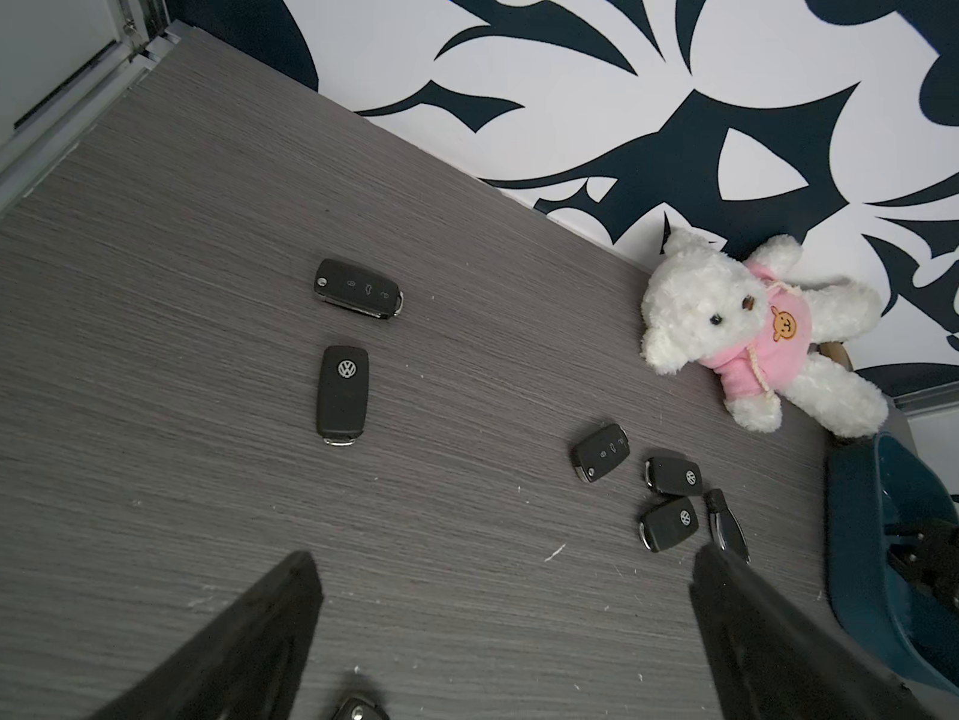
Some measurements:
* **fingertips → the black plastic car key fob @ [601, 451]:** 29.7 centimeters
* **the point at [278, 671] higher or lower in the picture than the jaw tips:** lower
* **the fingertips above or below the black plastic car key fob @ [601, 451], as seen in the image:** below
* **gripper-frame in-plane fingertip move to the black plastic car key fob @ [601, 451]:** right: 9.5 centimeters, down: 16.0 centimeters
